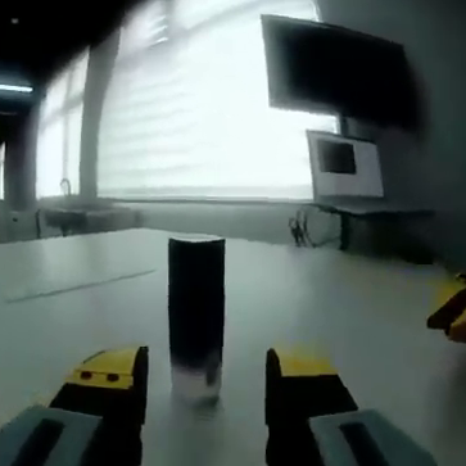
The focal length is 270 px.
Q: Planning a pinch grasp: is the bottle narrower than the 0.77 inches finger gap?
(1) Yes
(2) No
A: 2
Q: Of the bottle and the dark screen, which has the smaller depth?
(1) the dark screen
(2) the bottle
A: 2
Q: Estimate, in the real 3D scene, the distance from the dark screen seen at [338, 69] to the bottle seen at [195, 317].
(1) 35.8 inches
(2) 8.5 inches
(3) 4.1 inches
(4) 17.4 inches
A: 1
Q: what is distance of the white tabletop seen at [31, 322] to the camera
(1) 7.3 inches
(2) 11.2 inches
A: 2
